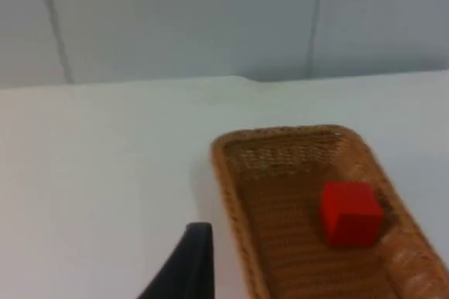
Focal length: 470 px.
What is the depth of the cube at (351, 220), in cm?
50.0
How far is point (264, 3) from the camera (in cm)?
74.3
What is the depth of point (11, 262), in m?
0.504
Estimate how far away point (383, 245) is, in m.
0.510
